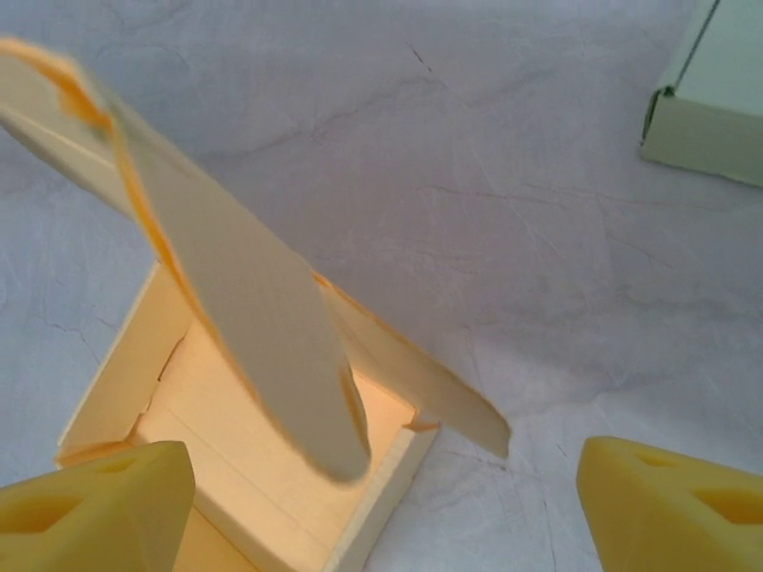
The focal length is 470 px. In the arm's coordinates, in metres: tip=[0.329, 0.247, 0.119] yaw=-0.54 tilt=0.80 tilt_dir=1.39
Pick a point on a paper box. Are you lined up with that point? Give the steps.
Paper box: at (221, 381)
Where the gripper would land if it went straight down: (472, 442)
Error right in the image ≈ -0.127 m
Error up in the image ≈ 0.029 m
Image right, in the arm's axes = (cos(yaw), sin(yaw)) = (cos(-0.54), sin(-0.54)) = (0.858, -0.514)
Image up, in the arm's axes = (-sin(yaw), cos(yaw)) = (0.514, 0.858)
Move = error right × image right + error up × image up = -0.127 × (0.858, -0.514) + 0.029 × (0.514, 0.858) = (-0.094, 0.090) m
New position = tip + move = (0.329, 0.247) + (-0.094, 0.090) = (0.235, 0.337) m
Length of the move = √((-0.094)² + 0.090²) = 0.130 m
Lined up (within 0.02 m)? 0.130 ≥ 0.02, so no
